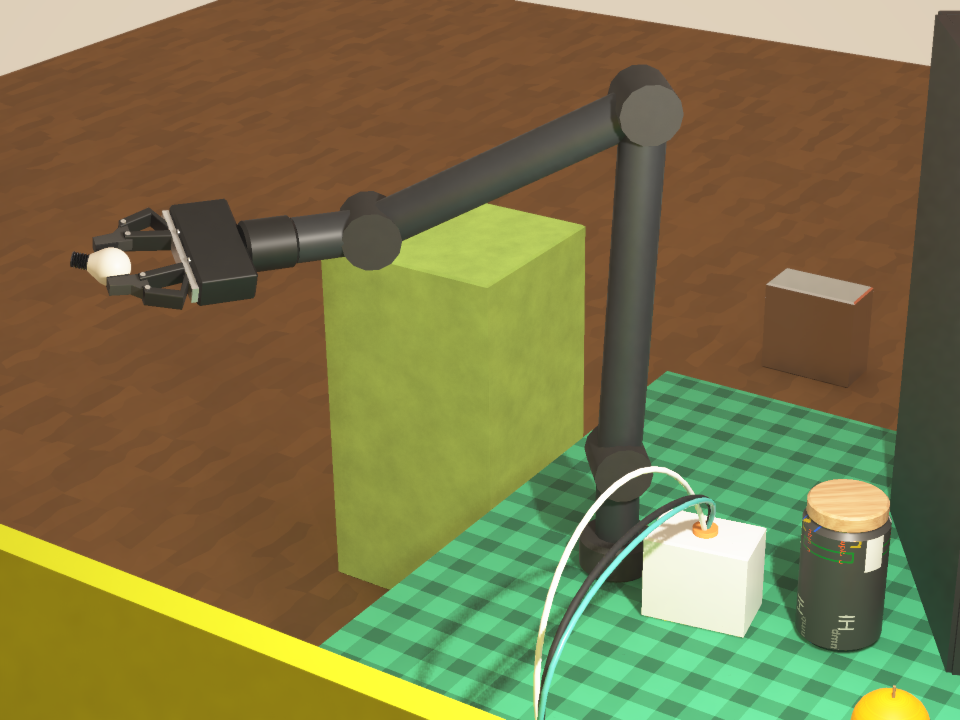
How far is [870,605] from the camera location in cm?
156.5

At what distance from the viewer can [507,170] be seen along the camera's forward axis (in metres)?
1.551

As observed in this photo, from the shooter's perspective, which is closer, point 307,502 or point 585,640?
point 585,640

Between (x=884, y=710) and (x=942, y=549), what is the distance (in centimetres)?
19.6

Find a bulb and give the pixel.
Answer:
(102, 263)

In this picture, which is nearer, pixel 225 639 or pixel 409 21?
pixel 225 639

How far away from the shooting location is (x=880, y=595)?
157.0cm

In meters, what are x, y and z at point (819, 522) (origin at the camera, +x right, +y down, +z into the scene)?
(0.279, 0.134, 1.542)

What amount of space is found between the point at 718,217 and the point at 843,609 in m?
3.547

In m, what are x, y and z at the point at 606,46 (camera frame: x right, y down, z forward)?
(0.438, -1.085, 6.493)

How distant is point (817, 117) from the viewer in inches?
227.41

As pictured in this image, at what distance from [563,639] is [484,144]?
14.390 feet

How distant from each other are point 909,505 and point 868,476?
0.153m

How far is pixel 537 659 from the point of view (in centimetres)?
134.2

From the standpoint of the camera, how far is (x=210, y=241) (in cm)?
155.4

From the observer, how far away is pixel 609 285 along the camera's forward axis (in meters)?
1.589

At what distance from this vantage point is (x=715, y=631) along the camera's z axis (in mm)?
1614

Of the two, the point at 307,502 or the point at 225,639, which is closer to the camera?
the point at 225,639
